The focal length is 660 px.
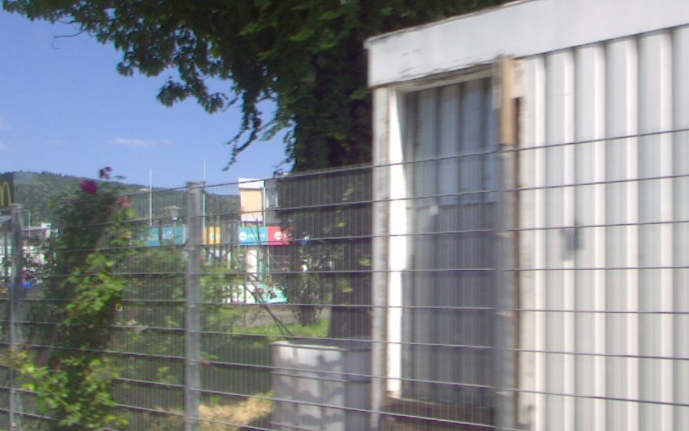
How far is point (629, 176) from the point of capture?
3496mm

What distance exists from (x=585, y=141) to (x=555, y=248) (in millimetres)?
612

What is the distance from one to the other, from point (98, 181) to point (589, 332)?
406 cm

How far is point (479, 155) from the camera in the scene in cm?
428

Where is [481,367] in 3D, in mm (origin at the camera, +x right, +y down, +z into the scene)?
(838, 887, 3929)

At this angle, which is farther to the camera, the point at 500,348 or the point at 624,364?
the point at 500,348

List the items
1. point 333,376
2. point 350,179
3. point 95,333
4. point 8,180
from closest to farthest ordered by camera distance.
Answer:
1. point 333,376
2. point 95,333
3. point 350,179
4. point 8,180

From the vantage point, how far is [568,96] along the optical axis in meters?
3.80

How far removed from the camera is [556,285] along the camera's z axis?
3.68 m

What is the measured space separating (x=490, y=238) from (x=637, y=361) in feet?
3.89

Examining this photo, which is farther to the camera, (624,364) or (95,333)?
(95,333)

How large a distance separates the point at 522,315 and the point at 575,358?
43cm

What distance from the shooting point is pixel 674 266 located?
3319 mm

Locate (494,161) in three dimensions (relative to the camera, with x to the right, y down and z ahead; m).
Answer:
(0.95, -0.33, 4.15)

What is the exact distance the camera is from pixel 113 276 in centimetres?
566

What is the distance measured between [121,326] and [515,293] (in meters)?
4.00

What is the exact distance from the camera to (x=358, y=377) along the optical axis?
14.9 feet

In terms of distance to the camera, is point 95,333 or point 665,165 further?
point 95,333

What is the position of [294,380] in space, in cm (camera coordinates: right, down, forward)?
(-37, 121, 506)

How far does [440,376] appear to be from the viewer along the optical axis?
14.3 feet

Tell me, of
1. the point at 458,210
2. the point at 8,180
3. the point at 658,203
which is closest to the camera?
the point at 658,203

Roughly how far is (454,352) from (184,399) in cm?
435

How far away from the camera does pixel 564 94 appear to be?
383 centimetres
